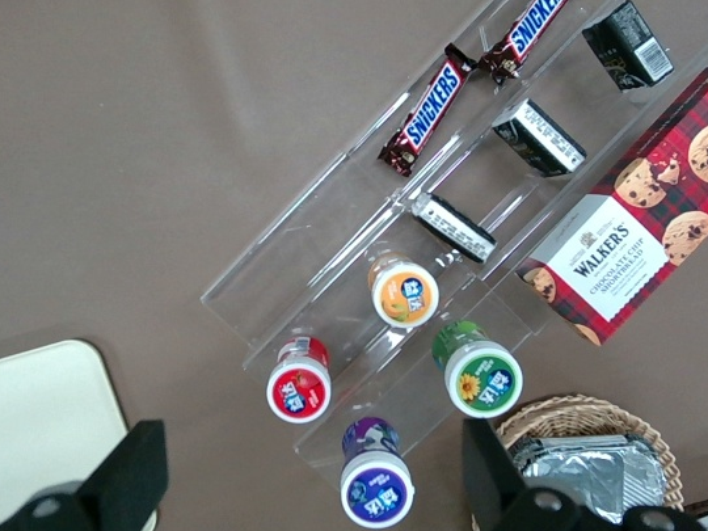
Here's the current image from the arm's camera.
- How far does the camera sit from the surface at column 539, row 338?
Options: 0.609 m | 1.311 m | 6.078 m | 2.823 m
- 0.609 m
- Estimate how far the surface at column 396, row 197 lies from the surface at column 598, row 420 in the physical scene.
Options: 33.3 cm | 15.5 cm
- 33.3 cm
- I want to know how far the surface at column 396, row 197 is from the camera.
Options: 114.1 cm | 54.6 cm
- 54.6 cm
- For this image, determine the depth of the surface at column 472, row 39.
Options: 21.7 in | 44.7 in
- 21.7 in
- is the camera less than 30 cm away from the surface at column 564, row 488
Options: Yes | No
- No
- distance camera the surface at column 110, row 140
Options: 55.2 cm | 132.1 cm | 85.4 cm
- 55.2 cm
